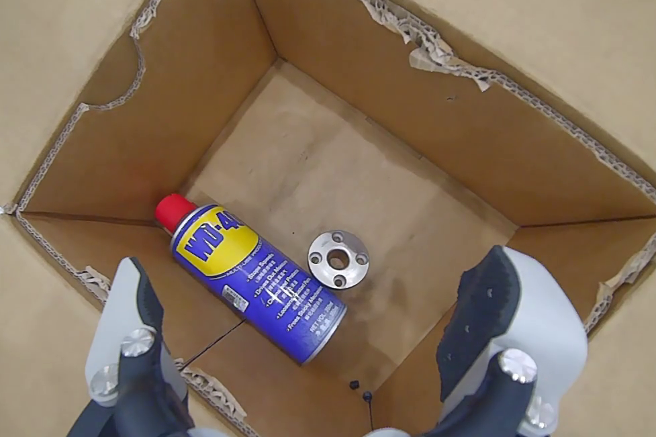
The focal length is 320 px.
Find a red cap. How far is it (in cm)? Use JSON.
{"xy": [173, 207], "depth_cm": 28.7}
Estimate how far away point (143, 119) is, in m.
0.233
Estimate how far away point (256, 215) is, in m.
0.325
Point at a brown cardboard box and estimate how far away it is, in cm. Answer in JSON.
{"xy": [89, 64], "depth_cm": 18.2}
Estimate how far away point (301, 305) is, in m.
0.257
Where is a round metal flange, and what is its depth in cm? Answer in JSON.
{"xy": [337, 254], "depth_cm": 29.8}
